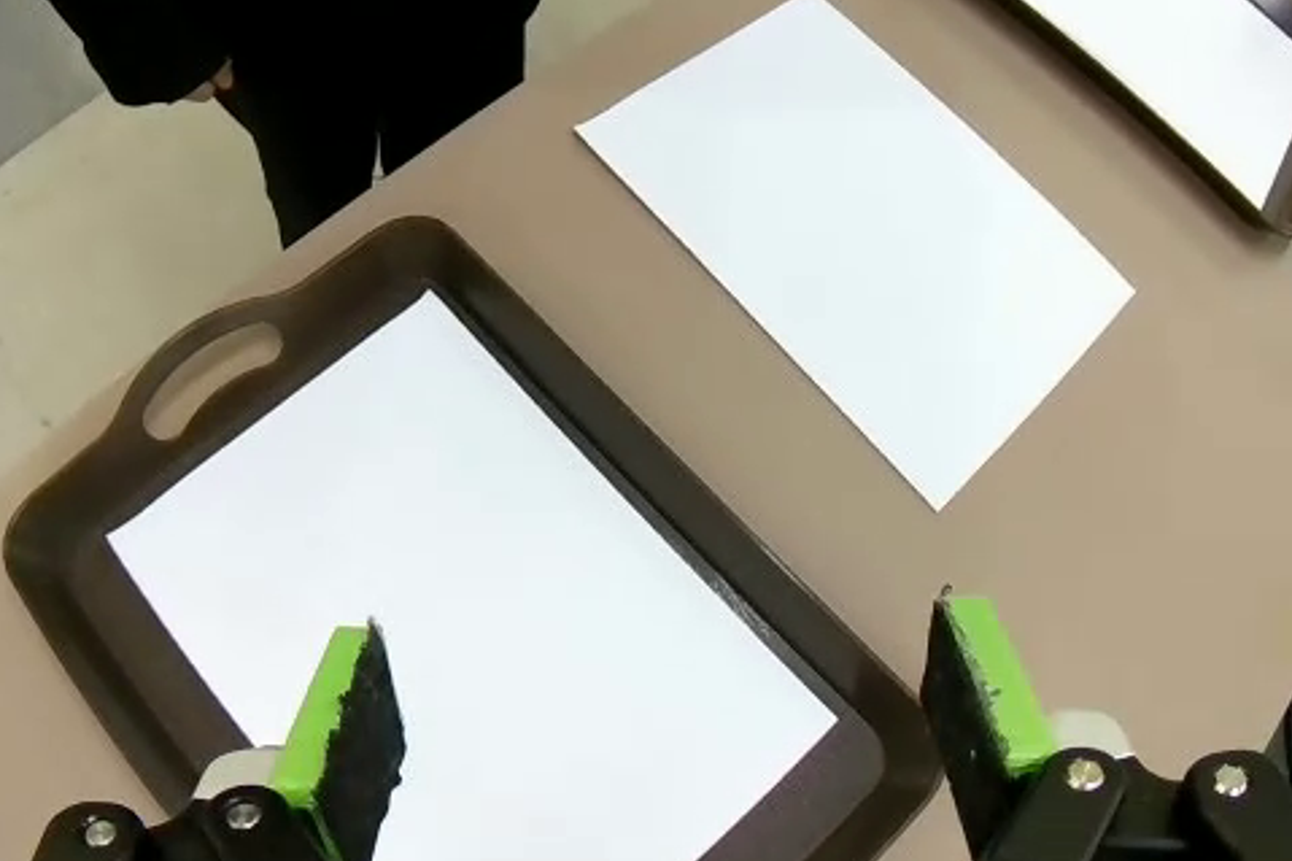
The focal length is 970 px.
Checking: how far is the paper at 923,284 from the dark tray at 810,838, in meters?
Roughly 0.298 meters
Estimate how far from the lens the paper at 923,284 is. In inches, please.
Roughly 20.6 inches
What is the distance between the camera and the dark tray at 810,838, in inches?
Roughly 15.5 inches
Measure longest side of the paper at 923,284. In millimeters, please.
Roughly 283 millimeters
